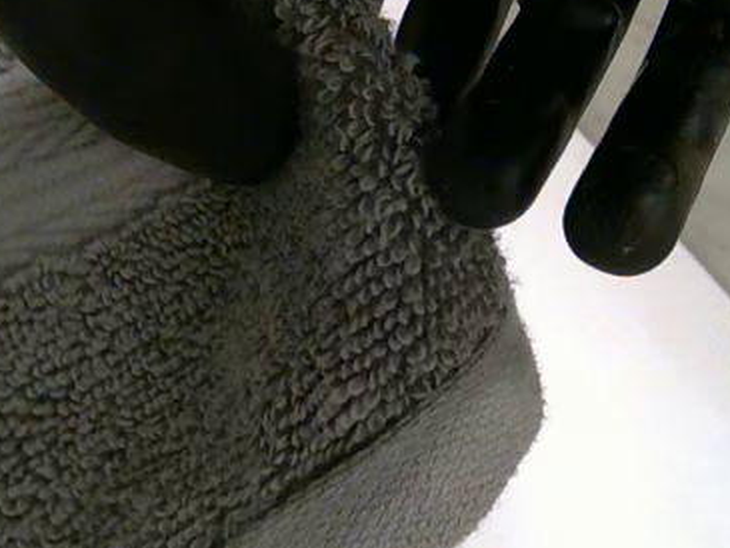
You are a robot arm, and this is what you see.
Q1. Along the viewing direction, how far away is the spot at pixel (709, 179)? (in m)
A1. 0.548

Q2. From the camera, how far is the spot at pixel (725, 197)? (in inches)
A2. 21.5

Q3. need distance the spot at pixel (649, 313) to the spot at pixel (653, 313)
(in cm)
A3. 0.4

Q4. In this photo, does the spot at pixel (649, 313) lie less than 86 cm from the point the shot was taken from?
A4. Yes.

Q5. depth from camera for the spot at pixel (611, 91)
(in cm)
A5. 56.3

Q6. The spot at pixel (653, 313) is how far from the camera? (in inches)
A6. 17.9

